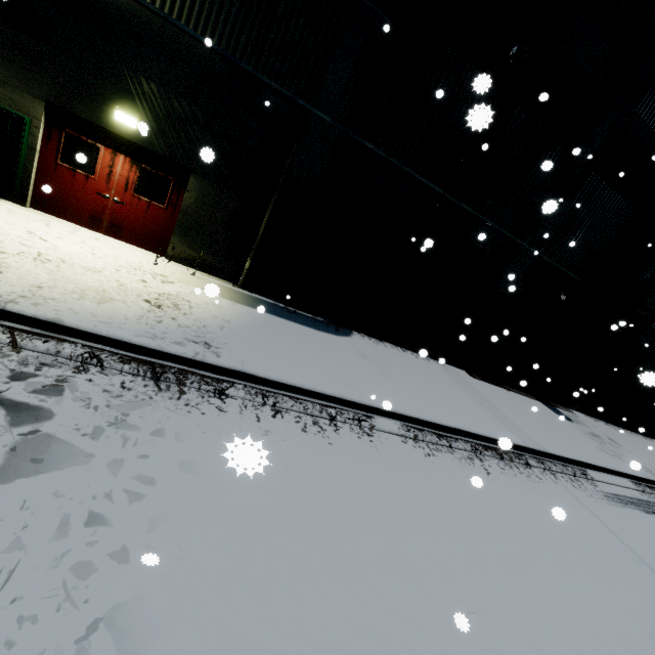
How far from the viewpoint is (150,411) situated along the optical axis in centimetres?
408

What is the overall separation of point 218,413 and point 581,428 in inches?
575

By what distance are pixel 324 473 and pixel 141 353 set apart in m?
3.18

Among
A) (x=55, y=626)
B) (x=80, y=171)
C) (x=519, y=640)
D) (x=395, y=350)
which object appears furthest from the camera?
(x=395, y=350)

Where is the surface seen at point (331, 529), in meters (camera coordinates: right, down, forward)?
(0.04, 2.30, 3.72)

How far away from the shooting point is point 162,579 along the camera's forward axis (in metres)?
2.57

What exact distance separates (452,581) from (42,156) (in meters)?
11.0

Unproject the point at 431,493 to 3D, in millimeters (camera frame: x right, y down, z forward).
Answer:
(1638, 2622, 5164)

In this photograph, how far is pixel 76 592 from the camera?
2293mm

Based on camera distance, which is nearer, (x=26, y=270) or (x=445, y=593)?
(x=445, y=593)

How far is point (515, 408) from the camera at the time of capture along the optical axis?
1105 centimetres

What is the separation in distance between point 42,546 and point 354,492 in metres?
3.22

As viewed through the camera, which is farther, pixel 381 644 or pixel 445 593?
pixel 445 593

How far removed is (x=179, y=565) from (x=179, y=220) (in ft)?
25.8

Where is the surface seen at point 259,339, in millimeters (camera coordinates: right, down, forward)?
(-1412, 244, 6797)

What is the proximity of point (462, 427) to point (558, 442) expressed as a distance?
185 inches

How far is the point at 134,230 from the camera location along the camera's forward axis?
8.38 metres

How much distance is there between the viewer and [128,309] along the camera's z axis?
551cm

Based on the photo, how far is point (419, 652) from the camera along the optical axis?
2945 mm

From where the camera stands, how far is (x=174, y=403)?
4.39 meters

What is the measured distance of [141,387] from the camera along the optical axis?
4383mm

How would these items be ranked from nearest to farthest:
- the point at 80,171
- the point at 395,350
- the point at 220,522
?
the point at 220,522
the point at 80,171
the point at 395,350

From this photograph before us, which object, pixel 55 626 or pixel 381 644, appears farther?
pixel 381 644
